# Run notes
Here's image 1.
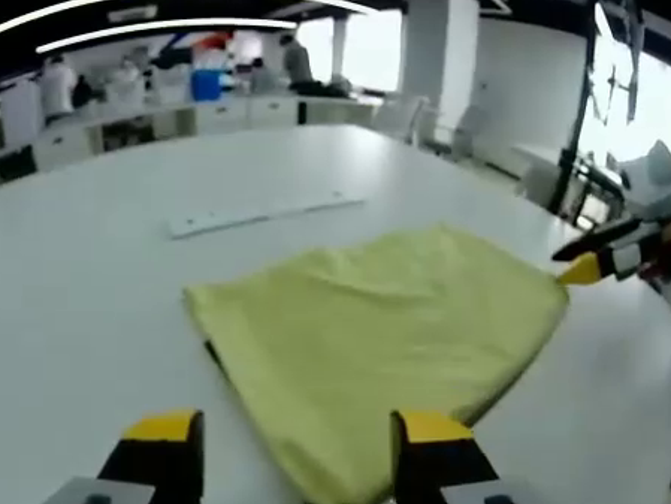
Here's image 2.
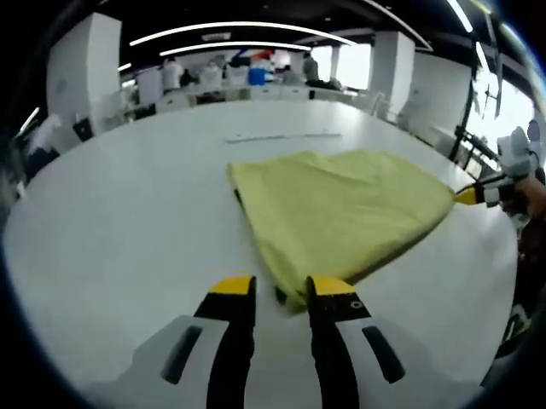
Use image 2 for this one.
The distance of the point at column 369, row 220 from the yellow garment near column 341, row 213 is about 3.5 cm.
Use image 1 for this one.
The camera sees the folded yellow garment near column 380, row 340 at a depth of 23.4 cm.
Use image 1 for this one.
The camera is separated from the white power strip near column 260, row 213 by 40.7 cm.
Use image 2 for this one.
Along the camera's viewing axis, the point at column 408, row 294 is 11.7 cm out.
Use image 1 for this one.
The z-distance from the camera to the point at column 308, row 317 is 24.5 cm.
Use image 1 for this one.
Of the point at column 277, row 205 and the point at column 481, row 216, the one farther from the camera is the point at column 481, row 216.
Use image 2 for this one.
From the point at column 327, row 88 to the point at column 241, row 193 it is 281.4 cm.
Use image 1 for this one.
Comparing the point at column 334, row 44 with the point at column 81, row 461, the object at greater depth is the point at column 334, row 44.
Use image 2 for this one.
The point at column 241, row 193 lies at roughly 21.0 cm from the camera.
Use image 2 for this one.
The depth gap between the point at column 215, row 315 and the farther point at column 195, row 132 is 34.6 cm.
